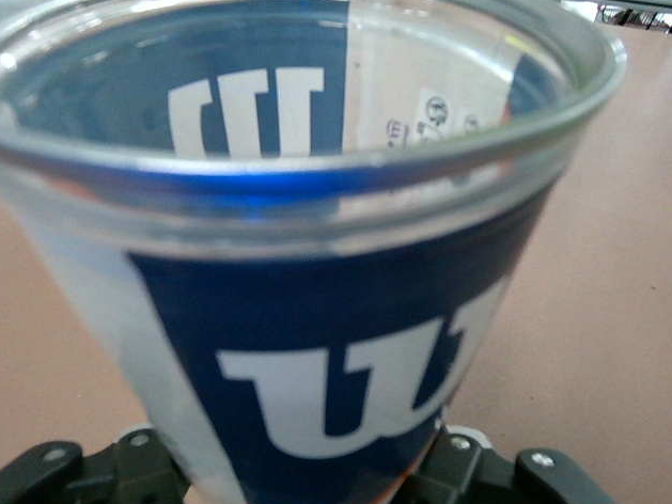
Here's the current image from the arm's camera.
depth of the spot at [627, 74]
A: 67 cm B: 146 cm
A
Which is nearest the camera out of the spot at [516, 361] and the spot at [277, 374]?
A: the spot at [516, 361] B: the spot at [277, 374]
B
how far away is the can at pixel [313, 273] from the camera in this shot
A: 12 cm B: 23 cm C: 6 cm D: 3 cm
C
What's the depth of the spot at [170, 174] in this frame?
A: 15 cm B: 10 cm C: 23 cm
B
Let me know whether the spot at [131, 367] is farther from the camera than 5.2 cm.
A: No B: Yes
B
Where along the depth axis is the spot at [214, 241], counting from the camera?
A: 7 cm B: 5 cm
A
Could you estimate how far the spot at [133, 96] is from the camera?
A: 8 cm B: 19 cm C: 12 cm D: 5 cm
C
Estimate the real-world distance between the spot at [277, 374] and the can at pixel [313, 273].
A: 2 cm B: 3 cm
A
